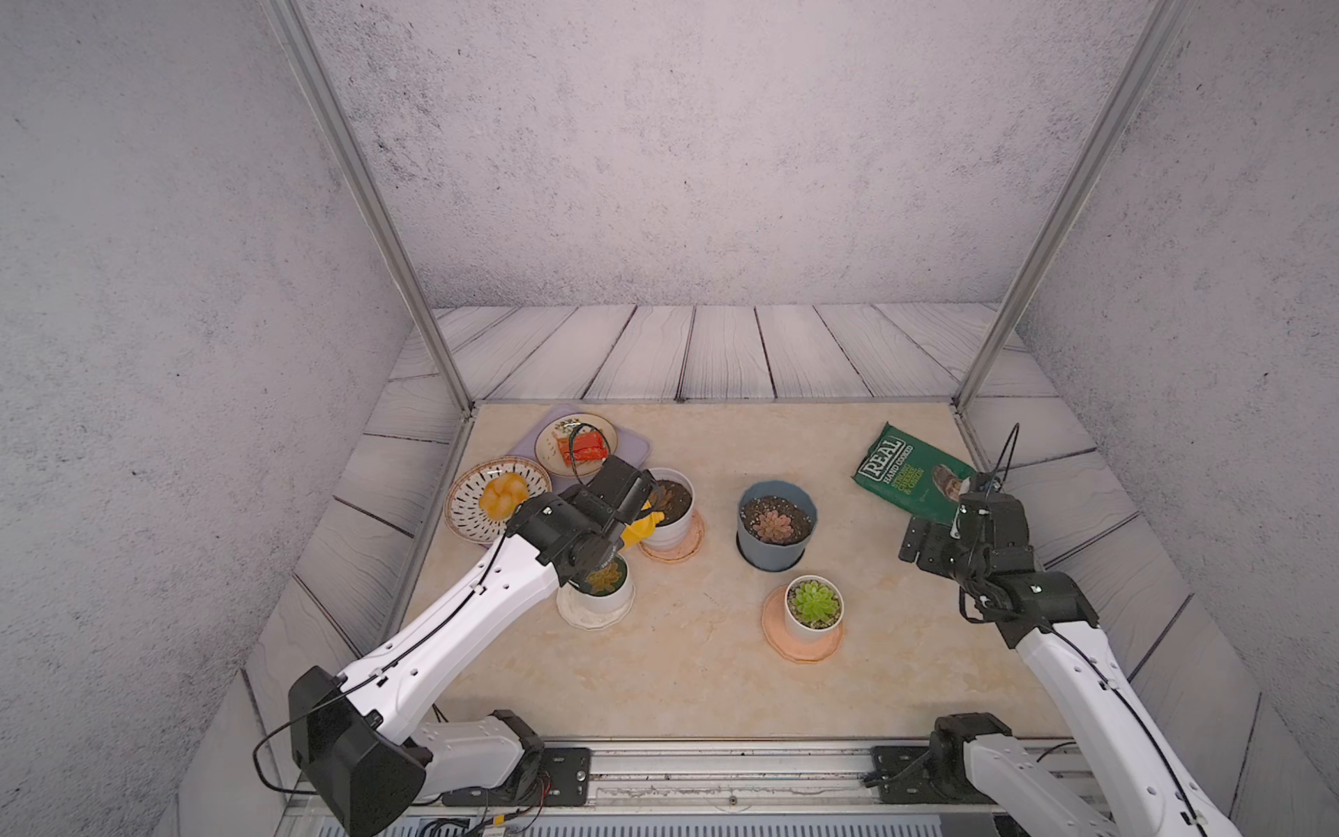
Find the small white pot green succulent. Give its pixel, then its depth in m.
(814, 604), 0.799 m
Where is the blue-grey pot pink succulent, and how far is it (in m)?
(777, 522), 0.898 m
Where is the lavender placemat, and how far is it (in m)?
(632, 450), 1.147 m
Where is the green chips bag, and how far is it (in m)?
(925, 477), 1.054 m
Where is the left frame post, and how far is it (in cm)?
(384, 215), 91.6 cm
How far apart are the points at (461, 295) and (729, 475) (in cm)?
65.7
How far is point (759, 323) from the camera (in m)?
1.11
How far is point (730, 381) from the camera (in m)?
1.23
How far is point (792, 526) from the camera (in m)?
0.91
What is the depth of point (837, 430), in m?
1.18
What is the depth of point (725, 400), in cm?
127.3
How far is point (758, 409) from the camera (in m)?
1.23
